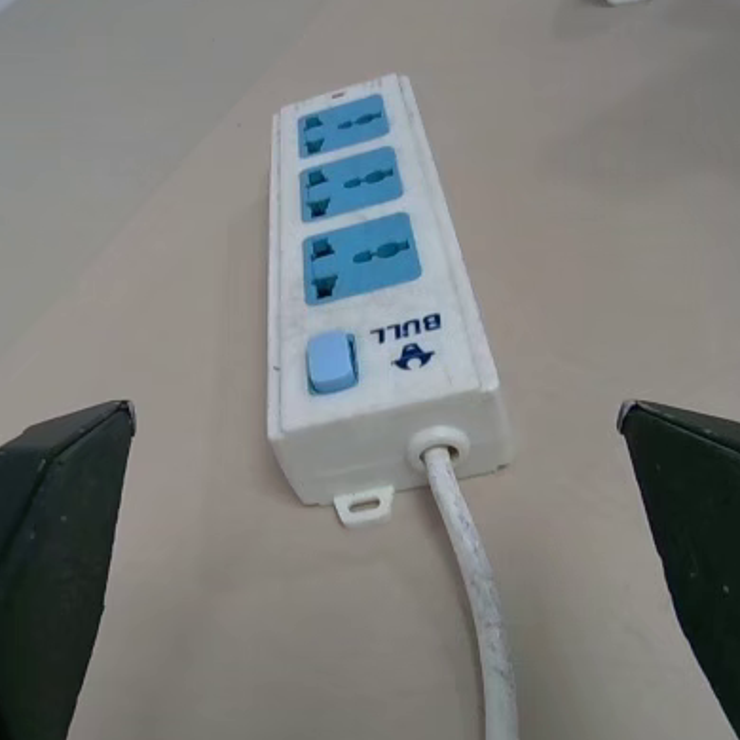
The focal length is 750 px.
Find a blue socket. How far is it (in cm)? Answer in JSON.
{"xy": [361, 262], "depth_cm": 20.9}
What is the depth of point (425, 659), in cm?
16.6
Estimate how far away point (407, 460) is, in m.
0.187
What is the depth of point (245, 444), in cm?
22.6
